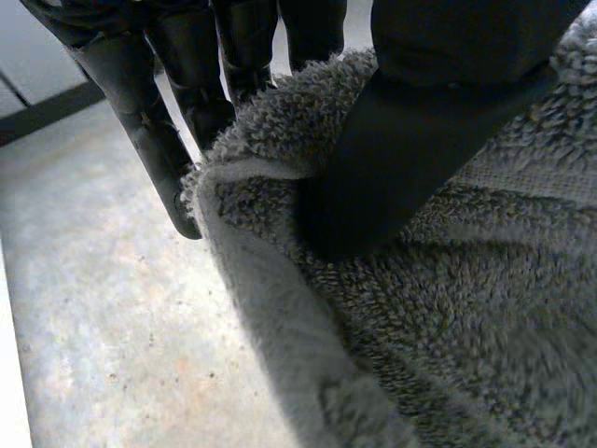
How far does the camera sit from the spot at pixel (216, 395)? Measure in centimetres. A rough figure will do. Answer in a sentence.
Relative to the camera, the spot at pixel (216, 395) sits at a depth of 104 centimetres.
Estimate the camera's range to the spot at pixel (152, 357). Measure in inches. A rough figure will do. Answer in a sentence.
The z-distance from the camera to the spot at pixel (152, 357) is 44 inches.
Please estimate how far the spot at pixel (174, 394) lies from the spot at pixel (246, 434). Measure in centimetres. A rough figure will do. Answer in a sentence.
A string stretched from the spot at pixel (174, 394) to the spot at pixel (246, 434) would measure 25 centimetres.
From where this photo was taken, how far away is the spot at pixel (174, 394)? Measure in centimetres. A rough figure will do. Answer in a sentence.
Along the camera's viewing axis, the spot at pixel (174, 394) is 106 centimetres out.
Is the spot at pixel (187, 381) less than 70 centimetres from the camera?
No
